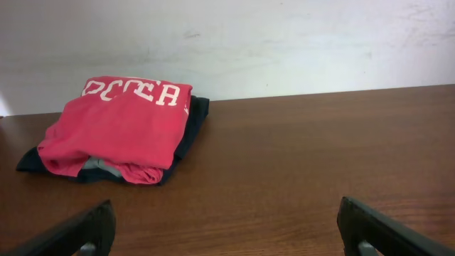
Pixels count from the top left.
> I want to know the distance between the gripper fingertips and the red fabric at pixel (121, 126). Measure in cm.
Roughly 30 centimeters.
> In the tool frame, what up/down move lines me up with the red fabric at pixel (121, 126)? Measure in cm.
Down 8 centimeters.
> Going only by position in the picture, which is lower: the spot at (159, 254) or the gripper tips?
The spot at (159, 254).
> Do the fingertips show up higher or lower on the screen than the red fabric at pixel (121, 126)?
Lower.
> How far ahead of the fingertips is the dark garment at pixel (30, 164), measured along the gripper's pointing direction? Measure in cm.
About 25 centimeters.
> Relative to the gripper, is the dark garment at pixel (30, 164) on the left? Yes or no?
Yes
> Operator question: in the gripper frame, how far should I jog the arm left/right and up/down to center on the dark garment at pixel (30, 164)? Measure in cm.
Left 33 centimeters, down 15 centimeters.
